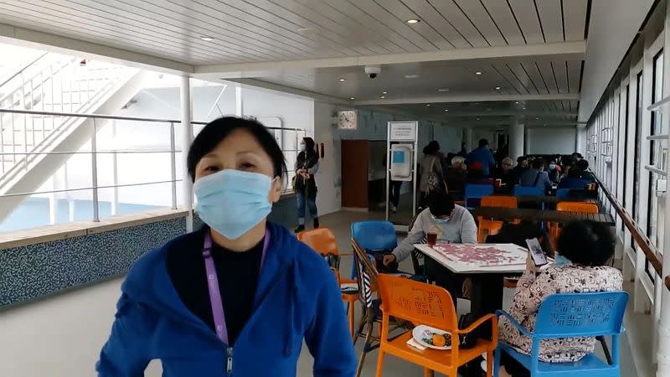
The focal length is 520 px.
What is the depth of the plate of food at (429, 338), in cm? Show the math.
Endpoints: (411, 333), (451, 343)
Actual span ≈ 21.2 cm
Apparent span = √((451 - 411)² + (343 - 333)²) = 41 px
Depth = focal length · actual span / apparent span = 520 · 21.2 / 41 = 268.9 cm
